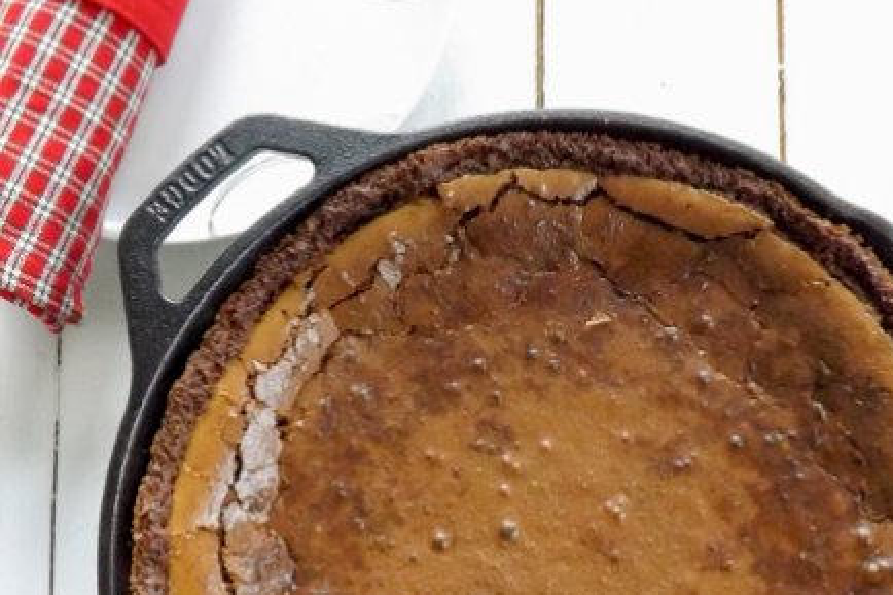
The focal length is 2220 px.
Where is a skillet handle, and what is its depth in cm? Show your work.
Pixel: (194, 190)
Opposite edges: (126, 301), (322, 124)
Size in pixels = √((322 − 126)² + (301 − 124)²) = 264 px
True size ≈ 7.7 cm
Distance = focal length × true size / size in pixels = 2220 × 7.7 / 264 = 64.8 cm
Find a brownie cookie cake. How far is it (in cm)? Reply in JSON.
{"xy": [570, 558], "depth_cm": 66.2}
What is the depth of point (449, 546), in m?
0.66
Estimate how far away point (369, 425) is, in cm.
66.7
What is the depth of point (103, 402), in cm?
74.2
